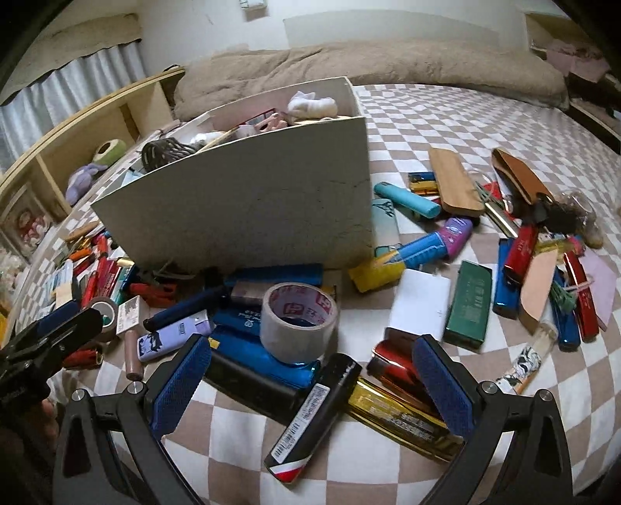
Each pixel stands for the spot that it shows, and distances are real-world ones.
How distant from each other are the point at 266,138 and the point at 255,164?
0.73 inches

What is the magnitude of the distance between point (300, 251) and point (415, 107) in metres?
0.56

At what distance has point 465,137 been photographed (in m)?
0.33

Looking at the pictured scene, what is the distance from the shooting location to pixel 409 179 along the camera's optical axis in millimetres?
254

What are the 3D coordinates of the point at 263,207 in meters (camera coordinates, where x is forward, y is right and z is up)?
(0.151, -0.032, 0.039)

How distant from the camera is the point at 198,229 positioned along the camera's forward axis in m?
0.17

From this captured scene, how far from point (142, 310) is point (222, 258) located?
0.10 meters

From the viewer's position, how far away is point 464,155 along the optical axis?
28.7cm

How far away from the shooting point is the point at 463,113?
419mm

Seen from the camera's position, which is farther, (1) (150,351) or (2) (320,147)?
(1) (150,351)

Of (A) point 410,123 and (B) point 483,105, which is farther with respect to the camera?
(B) point 483,105

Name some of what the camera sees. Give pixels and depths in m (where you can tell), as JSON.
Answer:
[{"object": "gold lighter", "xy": [396, 420], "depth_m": 0.102}, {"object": "grey tape roll", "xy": [296, 321]}, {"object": "brown leather case", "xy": [520, 175]}, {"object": "black lighter", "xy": [314, 412], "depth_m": 0.108}]

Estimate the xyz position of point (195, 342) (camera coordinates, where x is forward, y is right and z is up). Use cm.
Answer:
(9.4, -5.2, -3.3)

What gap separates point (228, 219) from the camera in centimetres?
16.1

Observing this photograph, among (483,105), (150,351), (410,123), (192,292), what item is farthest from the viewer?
(483,105)

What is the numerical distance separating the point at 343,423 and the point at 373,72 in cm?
101.6

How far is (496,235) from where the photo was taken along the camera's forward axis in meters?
0.18

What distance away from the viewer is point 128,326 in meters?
0.17
